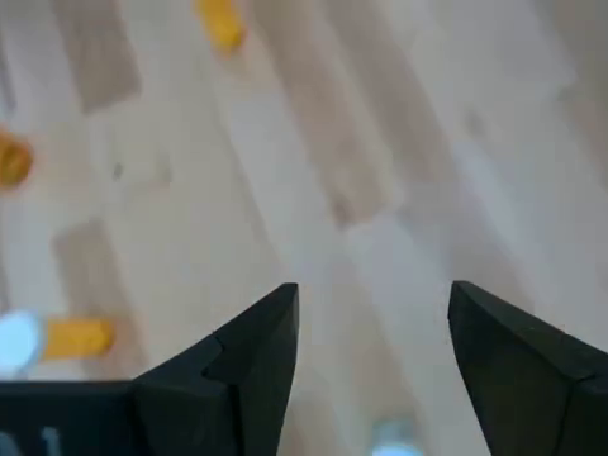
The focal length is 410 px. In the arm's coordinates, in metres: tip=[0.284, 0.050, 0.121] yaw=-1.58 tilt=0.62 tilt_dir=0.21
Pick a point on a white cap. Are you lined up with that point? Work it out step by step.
White cap: at (15, 341)
Where the gripper would land if lowered vertically: (393, 318)
Error right in the image ~ -0.172 m
Error up in the image ~ -0.013 m
Image right, in the arm's axes = (cos(yaw), sin(yaw)) = (cos(-1.58), sin(-1.58)) = (-0.009, -1.000)
Image up, in the arm's axes = (-sin(yaw), cos(yaw)) = (1.000, -0.009)
Move = error right * image right + error up * image up = -0.172 * (-0.009, -1.000) + (-0.013) * (1.000, -0.009) = (-0.011, 0.172) m
New position = tip + move = (0.284, 0.050) + (-0.011, 0.172) = (0.273, 0.222) m
Distance to move = sqrt((-0.011)**2 + 0.172**2) = 0.172 m
Lined up (within 0.02 m)? 0.172 >= 0.02, so no
